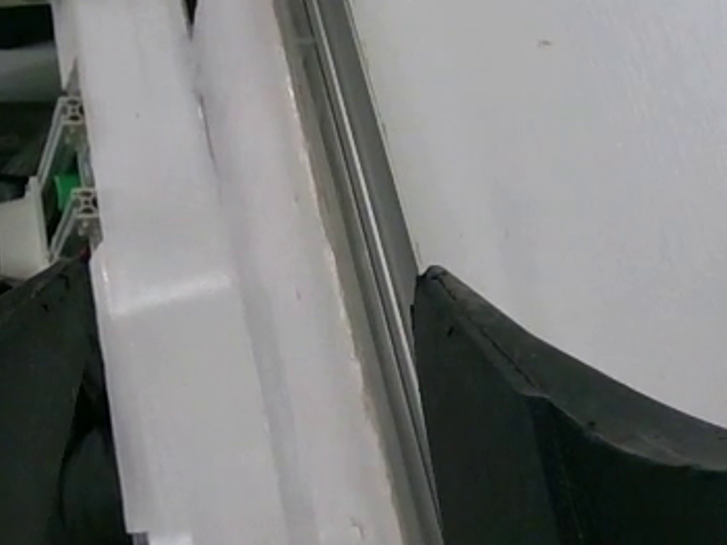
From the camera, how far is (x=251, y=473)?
1.855ft

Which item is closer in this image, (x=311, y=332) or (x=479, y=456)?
(x=479, y=456)

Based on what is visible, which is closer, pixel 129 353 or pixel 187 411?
pixel 187 411

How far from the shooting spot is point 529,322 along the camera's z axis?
315mm

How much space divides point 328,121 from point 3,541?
354 mm

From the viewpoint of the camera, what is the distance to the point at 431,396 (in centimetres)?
13.2

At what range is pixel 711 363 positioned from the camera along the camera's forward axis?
250 millimetres

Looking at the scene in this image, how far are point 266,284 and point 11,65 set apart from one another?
270.2cm

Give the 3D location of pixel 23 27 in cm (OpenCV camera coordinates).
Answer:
(-114.9, -82.3, 258.3)

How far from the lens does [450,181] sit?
34.5cm

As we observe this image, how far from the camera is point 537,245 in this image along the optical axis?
0.31 metres

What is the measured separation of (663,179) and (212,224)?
391mm

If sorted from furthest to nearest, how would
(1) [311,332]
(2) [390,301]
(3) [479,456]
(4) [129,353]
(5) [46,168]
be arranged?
(5) [46,168] → (4) [129,353] → (1) [311,332] → (2) [390,301] → (3) [479,456]

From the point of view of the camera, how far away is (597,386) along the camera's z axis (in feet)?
0.31

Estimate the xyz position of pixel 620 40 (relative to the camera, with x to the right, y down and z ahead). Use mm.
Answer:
(82, -74, 261)

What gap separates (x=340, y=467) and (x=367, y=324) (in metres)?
0.08

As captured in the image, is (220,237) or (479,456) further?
(220,237)

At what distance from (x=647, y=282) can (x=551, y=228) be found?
44 millimetres

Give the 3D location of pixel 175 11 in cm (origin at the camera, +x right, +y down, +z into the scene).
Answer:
(-15.0, -20.8, 62.0)

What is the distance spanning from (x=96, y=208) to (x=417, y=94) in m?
0.64

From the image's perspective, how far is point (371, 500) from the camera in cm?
42.1

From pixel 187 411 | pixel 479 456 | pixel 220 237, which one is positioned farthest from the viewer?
pixel 187 411

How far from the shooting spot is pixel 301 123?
1.456 feet
